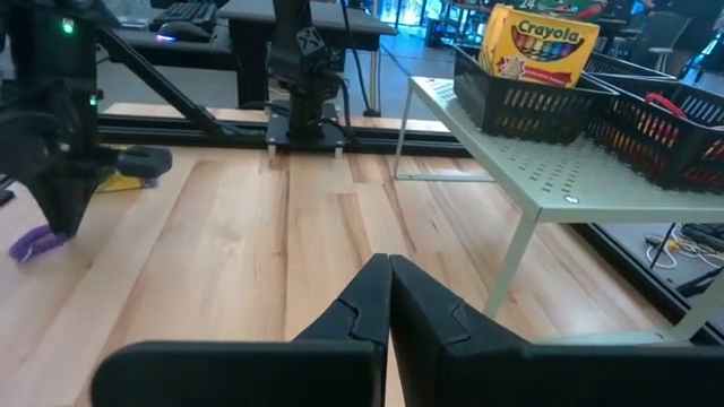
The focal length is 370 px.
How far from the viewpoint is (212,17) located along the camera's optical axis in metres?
1.02

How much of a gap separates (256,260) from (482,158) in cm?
24.2

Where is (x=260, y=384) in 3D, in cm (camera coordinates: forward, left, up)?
(3.4, 0.9, -1.7)

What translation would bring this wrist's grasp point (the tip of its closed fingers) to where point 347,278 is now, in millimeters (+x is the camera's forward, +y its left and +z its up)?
(266, 21, -56)

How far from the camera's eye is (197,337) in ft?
0.98

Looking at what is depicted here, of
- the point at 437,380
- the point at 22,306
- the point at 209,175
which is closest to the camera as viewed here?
the point at 437,380

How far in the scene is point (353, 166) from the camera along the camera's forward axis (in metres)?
0.58

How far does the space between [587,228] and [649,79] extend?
0.647ft

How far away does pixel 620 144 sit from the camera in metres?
0.31

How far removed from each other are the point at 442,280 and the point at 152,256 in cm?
30.0

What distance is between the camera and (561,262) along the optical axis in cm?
43.6

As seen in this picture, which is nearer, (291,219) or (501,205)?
(291,219)

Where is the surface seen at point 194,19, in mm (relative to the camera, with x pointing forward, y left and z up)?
(981, 444, 503)

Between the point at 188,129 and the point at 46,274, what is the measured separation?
0.32m

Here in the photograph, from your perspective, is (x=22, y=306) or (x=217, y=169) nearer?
(x=22, y=306)

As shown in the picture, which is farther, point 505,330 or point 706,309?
point 706,309

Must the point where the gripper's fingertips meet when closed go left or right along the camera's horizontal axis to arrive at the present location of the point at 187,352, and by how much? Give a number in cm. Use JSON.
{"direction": "left", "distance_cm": 2.7}

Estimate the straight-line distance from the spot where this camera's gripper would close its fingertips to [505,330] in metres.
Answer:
0.05

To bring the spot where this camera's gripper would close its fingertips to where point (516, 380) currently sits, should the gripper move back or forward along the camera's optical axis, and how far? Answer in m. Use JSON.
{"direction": "back", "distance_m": 0.073}

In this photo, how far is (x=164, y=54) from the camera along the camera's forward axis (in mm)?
897

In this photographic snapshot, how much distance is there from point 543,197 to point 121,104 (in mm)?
741

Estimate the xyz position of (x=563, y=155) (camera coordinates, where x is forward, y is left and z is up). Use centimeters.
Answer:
(31.2, -17.6, 4.3)

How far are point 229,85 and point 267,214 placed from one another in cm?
65.9

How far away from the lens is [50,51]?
0.29 meters

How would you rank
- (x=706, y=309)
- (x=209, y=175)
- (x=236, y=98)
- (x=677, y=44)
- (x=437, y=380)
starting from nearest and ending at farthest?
1. (x=437, y=380)
2. (x=706, y=309)
3. (x=209, y=175)
4. (x=236, y=98)
5. (x=677, y=44)

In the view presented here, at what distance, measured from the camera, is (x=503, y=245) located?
1.490 feet

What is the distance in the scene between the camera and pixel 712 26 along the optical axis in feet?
10.47
